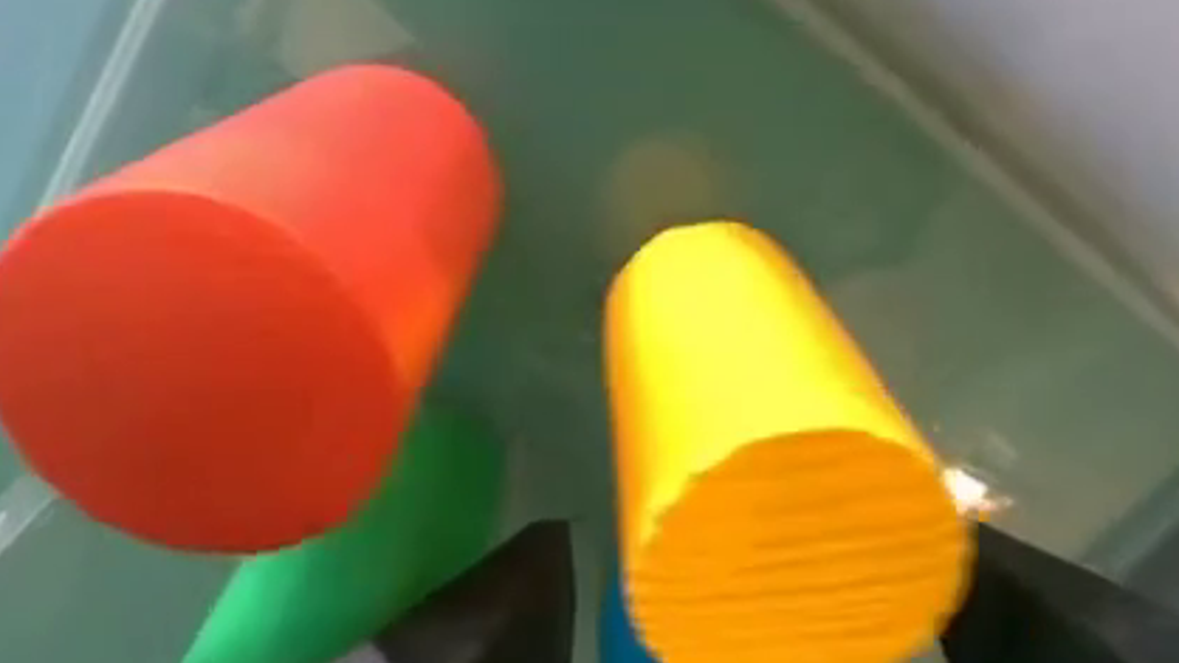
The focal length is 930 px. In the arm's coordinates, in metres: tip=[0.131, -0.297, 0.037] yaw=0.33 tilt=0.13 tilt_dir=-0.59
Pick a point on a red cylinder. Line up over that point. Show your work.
Red cylinder: at (221, 300)
Spot straight below the gripper: (732, 412)
Offset right in the picture ≈ -0.044 m
Offset up in the picture ≈ 0.044 m
Picture right, in the arm's axes = (cos(yaw), sin(yaw)) = (cos(0.33), sin(0.33)) = (0.946, 0.324)
Picture up, in the arm's axes = (-sin(yaw), cos(yaw)) = (-0.324, 0.946)
Move = offset right × picture right + offset up × picture up = -0.044 × (0.946, 0.324) + 0.044 × (-0.324, 0.946) = (-0.056, 0.027) m
Target = tip + move = (0.131, -0.297) + (-0.056, 0.027) = (0.075, -0.270) m
Length of the move = √((-0.056)² + 0.027²) = 0.062 m
Already lined up (within 0.02 m)? 0.062 ≥ 0.02, so no
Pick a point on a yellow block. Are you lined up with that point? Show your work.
Yellow block: at (791, 526)
Spot straight below the gripper: (732, 412)
Offset right in the picture ≈ -0.005 m, ignoring height (the point only appears right of the landing spot because of the viewpoint)
Offset up in the picture ≈ 0.025 m, ignoring height (the point only appears below the landing spot because of the viewpoint)
Picture right, in the arm's axes = (cos(yaw), sin(yaw)) = (cos(0.33), sin(0.33)) = (0.946, 0.324)
Picture up, in the arm's axes = (-sin(yaw), cos(yaw)) = (-0.324, 0.946)
Move = offset right × picture right + offset up × picture up = -0.005 × (0.946, 0.324) + 0.025 × (-0.324, 0.946) = (-0.013, 0.022) m
Target = tip + move = (0.131, -0.297) + (-0.013, 0.022) = (0.118, -0.275) m
Length of the move = √((-0.013)² + 0.022²) = 0.026 m
Lined up (within 0.02 m)? 0.026 ≥ 0.02, so no
